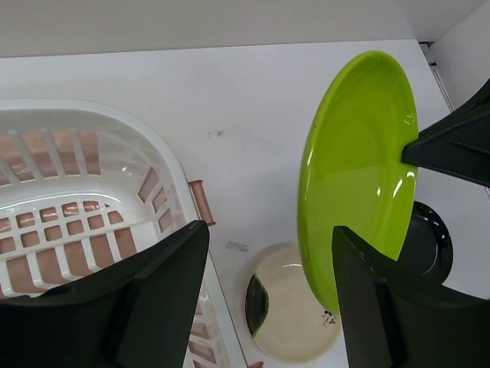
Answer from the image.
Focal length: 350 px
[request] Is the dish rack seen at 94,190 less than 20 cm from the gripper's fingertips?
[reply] no
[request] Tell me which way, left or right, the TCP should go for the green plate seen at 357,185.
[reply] right
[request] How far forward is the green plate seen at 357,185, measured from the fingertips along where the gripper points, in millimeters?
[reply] 68
